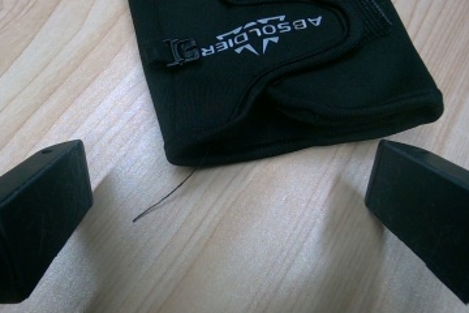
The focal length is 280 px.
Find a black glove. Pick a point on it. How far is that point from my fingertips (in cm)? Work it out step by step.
Where the fingertips would meet: at (235, 161), depth: about 11.2 cm
Black glove: at (282, 76), depth: about 9.6 cm
Forward = object depth - fingertip depth = 9.6 - 11.2 = -1.6 cm
Right of the fingertips: about 1.5 cm
Down from the fingertips: about -2.9 cm
Distance = sqrt(forward^2 + right^2 + down^2) = sqrt((-1.6)^2 + 1.5^2 + (-2.9)^2) = 3.6 cm
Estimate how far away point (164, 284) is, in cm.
8.6
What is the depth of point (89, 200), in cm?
8.6
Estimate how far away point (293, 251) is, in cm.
9.0
